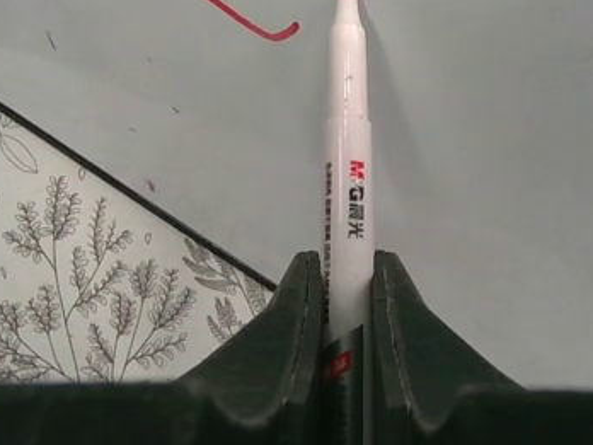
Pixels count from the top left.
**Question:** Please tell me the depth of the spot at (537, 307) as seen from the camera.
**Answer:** Estimated at 18.3cm.

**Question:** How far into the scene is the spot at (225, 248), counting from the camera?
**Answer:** I'd estimate 26.5cm.

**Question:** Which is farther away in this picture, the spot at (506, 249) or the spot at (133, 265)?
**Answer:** The spot at (133, 265) lies farther out.

